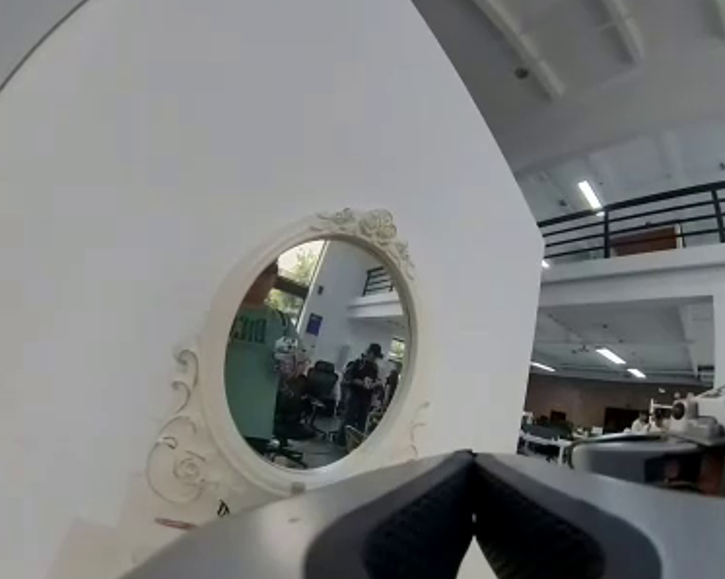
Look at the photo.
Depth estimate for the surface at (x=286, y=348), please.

689 mm

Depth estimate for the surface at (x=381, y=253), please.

799 mm

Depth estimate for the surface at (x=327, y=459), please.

683 mm

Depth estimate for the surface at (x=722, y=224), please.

1526 mm

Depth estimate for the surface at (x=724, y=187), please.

1582 mm

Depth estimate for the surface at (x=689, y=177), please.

2941 mm

